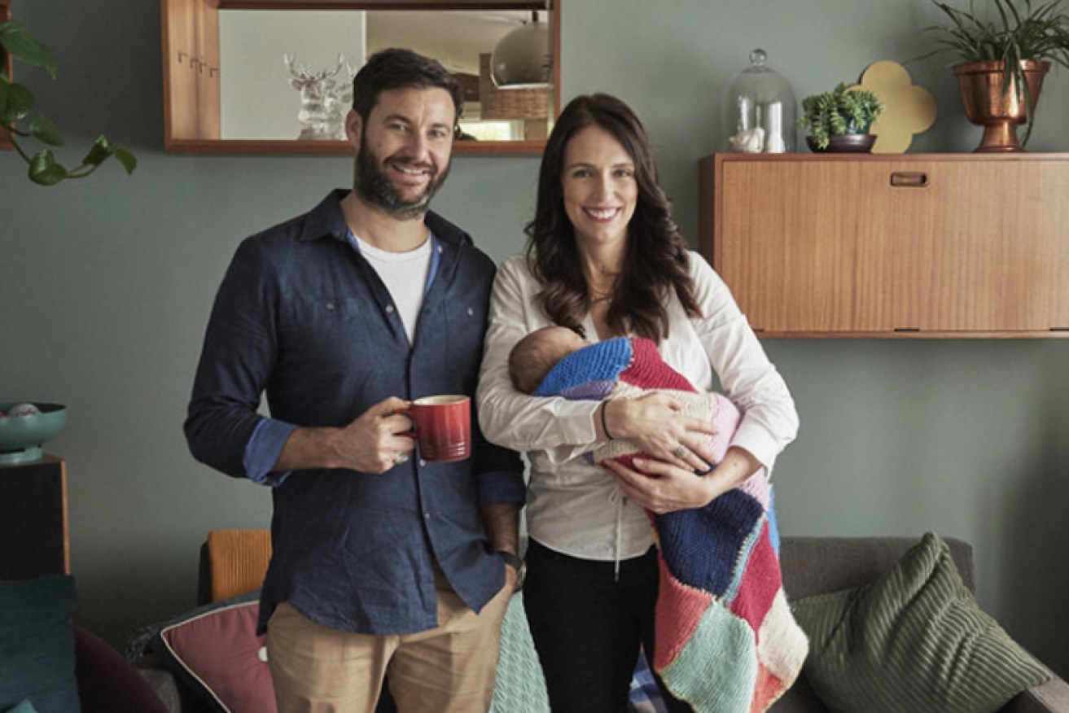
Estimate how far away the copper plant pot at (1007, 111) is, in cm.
306.6
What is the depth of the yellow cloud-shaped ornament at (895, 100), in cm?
321.3
